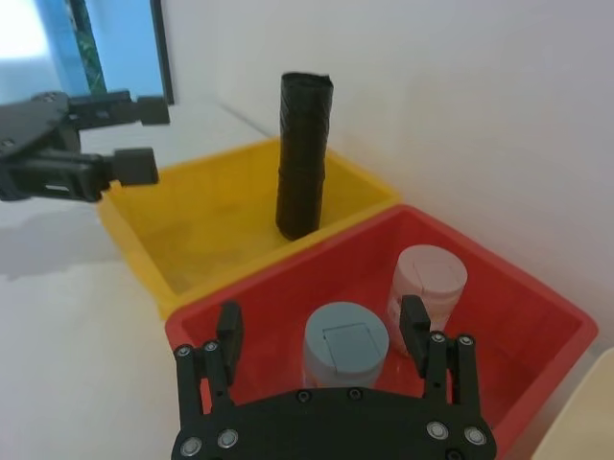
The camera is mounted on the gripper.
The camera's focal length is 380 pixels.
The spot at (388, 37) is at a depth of 37.1cm.
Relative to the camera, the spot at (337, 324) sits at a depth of 22.1cm.
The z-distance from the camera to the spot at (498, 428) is 19.1cm.
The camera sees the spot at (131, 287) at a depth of 33.5cm.
